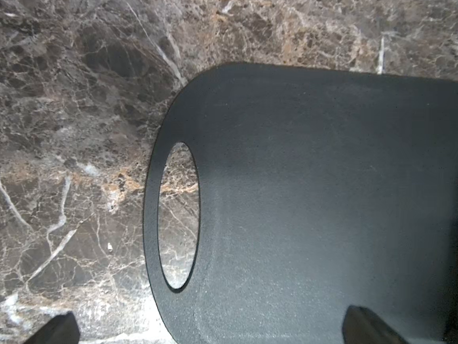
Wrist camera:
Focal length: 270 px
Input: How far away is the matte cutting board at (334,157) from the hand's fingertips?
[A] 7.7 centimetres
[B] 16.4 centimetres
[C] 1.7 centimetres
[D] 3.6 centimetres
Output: B
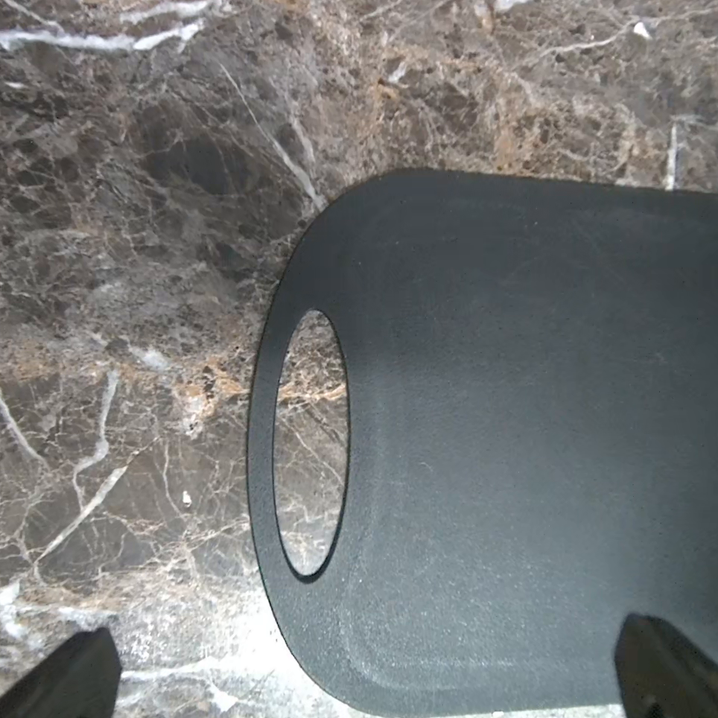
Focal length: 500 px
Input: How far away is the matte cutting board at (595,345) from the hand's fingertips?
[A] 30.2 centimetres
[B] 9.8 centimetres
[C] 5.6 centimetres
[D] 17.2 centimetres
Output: D
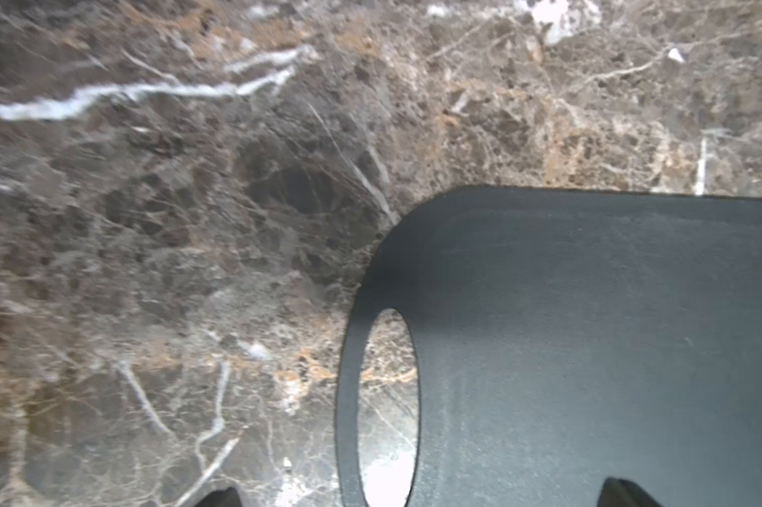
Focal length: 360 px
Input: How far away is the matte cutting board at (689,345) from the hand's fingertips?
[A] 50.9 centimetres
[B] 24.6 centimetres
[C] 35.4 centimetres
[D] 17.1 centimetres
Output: D
